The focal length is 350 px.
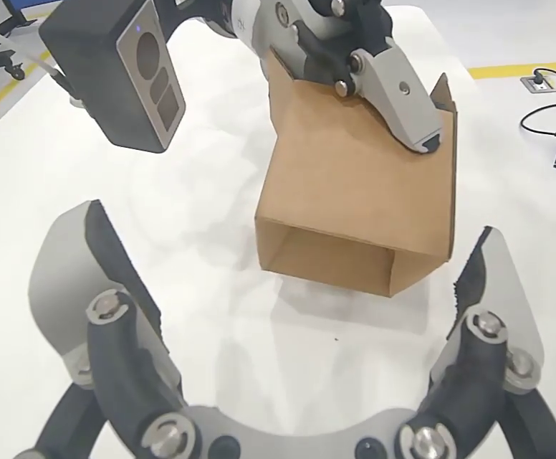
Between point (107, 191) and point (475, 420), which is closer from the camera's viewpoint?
point (475, 420)

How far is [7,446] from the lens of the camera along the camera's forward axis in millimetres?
193

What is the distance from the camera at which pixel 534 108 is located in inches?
48.35

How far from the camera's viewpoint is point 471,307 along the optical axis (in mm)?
82

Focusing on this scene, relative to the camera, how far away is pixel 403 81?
14.4cm

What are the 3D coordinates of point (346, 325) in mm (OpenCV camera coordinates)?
(43, 59, 214)

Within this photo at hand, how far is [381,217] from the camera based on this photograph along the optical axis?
140 millimetres

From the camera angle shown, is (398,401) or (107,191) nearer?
(398,401)

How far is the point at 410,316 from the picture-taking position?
8.29 inches

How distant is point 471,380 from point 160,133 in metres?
0.15

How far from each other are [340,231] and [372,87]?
67 millimetres

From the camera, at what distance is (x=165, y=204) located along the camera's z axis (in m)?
0.30

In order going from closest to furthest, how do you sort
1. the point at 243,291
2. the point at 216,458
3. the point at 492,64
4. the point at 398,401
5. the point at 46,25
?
1. the point at 216,458
2. the point at 46,25
3. the point at 398,401
4. the point at 243,291
5. the point at 492,64

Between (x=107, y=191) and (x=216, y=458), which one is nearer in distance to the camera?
(x=216, y=458)

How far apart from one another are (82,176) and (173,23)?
0.718 ft

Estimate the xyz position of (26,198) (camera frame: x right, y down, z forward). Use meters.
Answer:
(-0.240, -0.030, 0.332)

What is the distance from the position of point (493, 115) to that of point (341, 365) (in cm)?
30.3

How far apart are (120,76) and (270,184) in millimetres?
70

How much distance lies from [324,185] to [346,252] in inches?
2.75

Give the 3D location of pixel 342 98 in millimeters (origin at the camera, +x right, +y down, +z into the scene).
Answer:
(31, -63, 162)

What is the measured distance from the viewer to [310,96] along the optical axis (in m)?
0.16

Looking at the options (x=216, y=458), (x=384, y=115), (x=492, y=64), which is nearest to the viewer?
(x=216, y=458)

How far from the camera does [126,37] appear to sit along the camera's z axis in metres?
0.12
